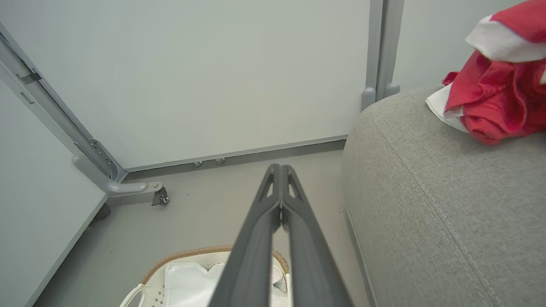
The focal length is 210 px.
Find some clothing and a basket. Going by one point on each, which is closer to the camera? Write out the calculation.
Clothing: pixel (495, 102), depth ≈ 19.4 cm
Basket: pixel (192, 252), depth ≈ 44.5 cm
Compare the depths: 19.4 < 44.5
Closer: clothing
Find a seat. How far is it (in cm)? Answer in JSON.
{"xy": [447, 192], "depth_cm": 21.0}
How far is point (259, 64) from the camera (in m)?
0.590
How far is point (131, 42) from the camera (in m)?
0.557
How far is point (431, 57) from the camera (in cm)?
56.2
